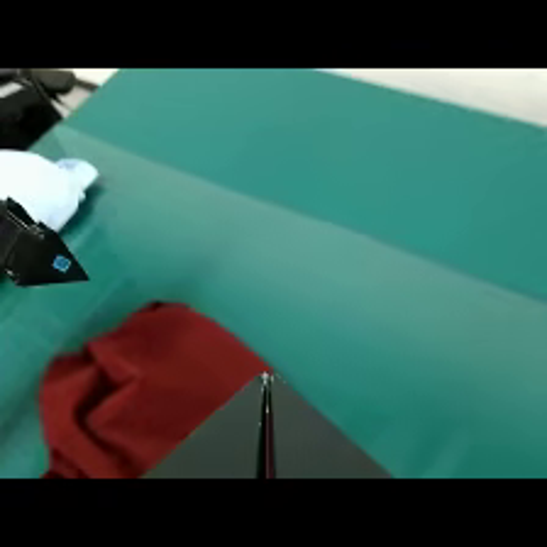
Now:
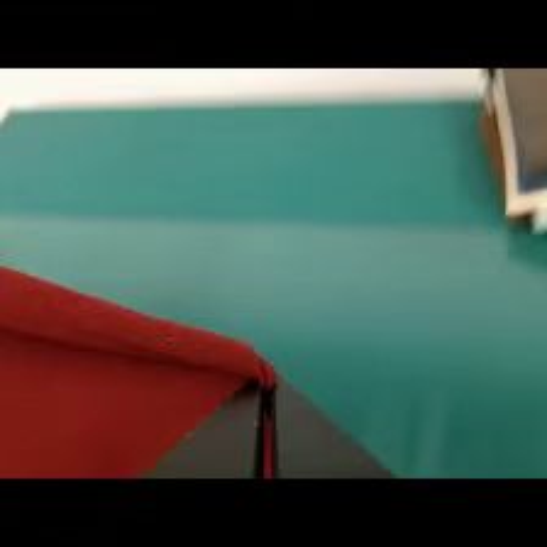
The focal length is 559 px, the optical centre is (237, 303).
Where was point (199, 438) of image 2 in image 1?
on the gripper
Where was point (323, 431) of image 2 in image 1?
on the gripper
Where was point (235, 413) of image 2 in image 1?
on the gripper
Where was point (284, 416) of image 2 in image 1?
on the gripper
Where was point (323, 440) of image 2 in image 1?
on the gripper
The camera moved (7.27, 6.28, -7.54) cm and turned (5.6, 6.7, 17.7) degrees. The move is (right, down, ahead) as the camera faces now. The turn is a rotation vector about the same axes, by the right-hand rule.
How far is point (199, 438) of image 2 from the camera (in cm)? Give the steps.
Same point in image 1: it moves with the camera, so can't triangulate
Depth by eye ~ 12.3 cm
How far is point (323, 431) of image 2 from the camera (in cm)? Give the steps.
Same point in image 1: it moves with the camera, so can't triangulate
Depth by eye ~ 12.7 cm
